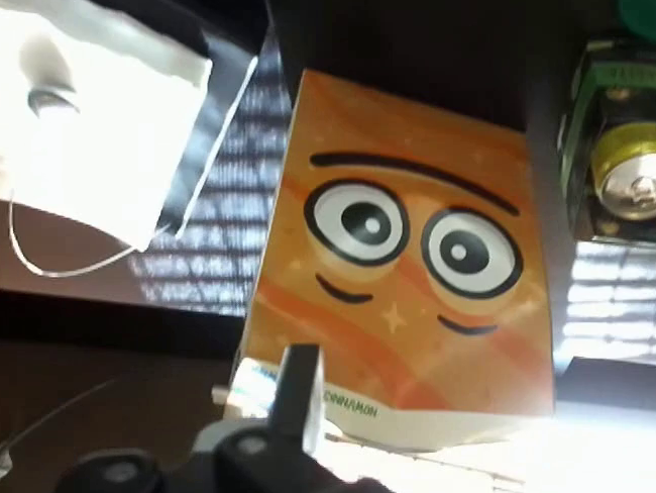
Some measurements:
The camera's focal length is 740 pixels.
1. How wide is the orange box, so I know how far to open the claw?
18.5 centimetres
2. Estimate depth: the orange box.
47.0 centimetres
